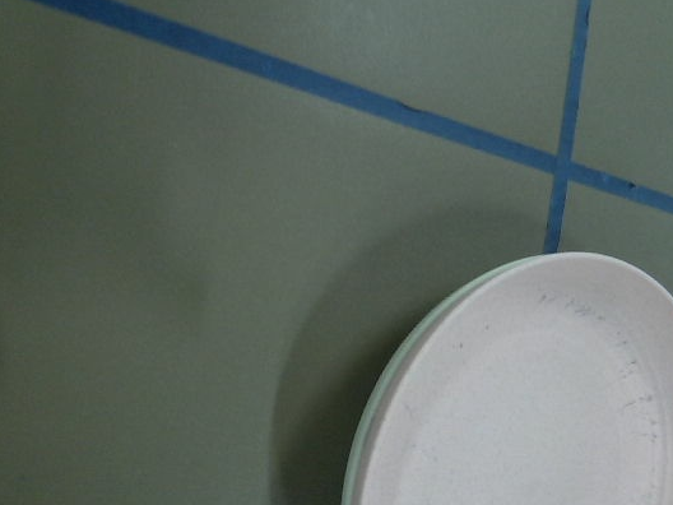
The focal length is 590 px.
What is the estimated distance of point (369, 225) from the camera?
0.27 m

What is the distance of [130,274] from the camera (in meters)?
0.23

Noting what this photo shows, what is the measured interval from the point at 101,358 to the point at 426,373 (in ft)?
0.42

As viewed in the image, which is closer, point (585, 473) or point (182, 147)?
point (182, 147)

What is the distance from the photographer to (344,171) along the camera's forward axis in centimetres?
26.2

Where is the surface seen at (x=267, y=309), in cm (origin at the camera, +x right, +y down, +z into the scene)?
(-2.9, 2.4, 24.6)

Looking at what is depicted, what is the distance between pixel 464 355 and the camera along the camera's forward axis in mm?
261

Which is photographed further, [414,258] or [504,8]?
[504,8]

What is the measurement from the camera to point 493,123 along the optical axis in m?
0.30

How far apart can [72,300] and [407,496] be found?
0.522 feet

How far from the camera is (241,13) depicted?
0.24 meters

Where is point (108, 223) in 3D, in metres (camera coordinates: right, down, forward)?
(-0.086, -0.011, 0.222)

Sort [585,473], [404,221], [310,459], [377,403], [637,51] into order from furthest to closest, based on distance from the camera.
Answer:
[637,51] → [585,473] → [404,221] → [310,459] → [377,403]

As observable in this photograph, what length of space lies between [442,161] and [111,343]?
0.17m

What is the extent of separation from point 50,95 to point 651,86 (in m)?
0.31

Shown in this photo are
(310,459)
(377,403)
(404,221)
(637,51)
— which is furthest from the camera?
(637,51)

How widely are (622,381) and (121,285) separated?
0.25 metres

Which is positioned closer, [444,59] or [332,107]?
[332,107]

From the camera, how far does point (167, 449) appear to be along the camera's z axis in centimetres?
22.9

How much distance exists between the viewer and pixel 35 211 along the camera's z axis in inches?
8.32

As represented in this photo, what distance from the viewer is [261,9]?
0.25m

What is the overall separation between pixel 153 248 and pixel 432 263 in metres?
0.13

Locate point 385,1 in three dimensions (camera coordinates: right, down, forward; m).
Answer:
(0.022, -0.112, 0.271)
